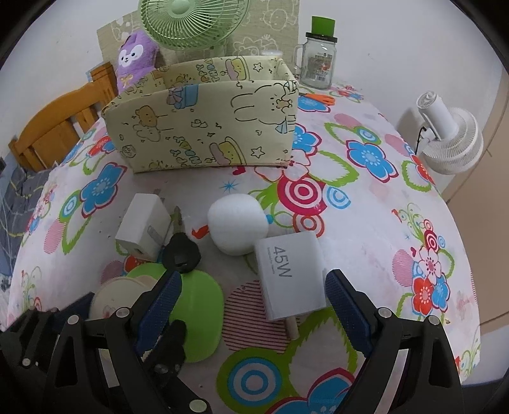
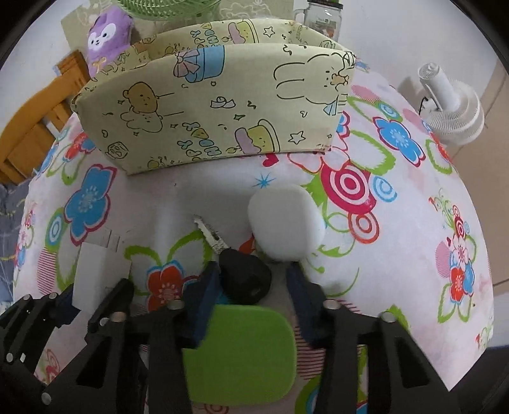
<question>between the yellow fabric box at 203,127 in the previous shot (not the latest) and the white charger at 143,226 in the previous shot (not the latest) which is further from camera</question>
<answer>the yellow fabric box</answer>
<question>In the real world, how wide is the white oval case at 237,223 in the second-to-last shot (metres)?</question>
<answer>0.046 m</answer>
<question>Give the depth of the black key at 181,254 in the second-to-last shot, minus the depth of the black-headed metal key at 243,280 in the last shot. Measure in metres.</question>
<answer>0.031 m</answer>
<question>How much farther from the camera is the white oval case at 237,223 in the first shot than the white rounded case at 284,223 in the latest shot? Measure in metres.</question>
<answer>0.035 m</answer>
